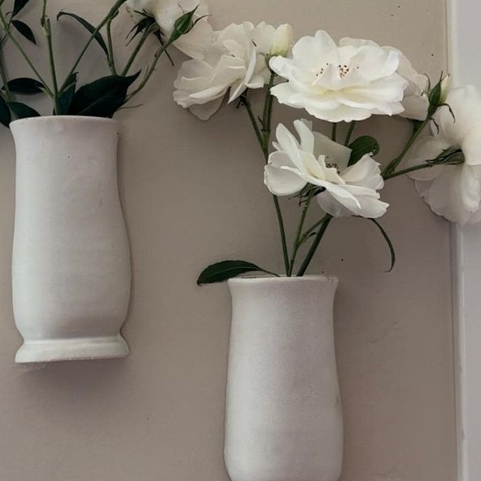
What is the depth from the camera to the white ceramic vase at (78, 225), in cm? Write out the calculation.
Edge pixels: (71, 116), (72, 360)
Actual span across the view ~ 18.4 cm
Span in pixels = sqrt((72 - 71)**2 + (360 - 116)**2) = 244 px
Focal length ~ 940 px
Depth = focal length * actual span / span in pixels = 940 * 18.4 / 244 = 70.9 cm
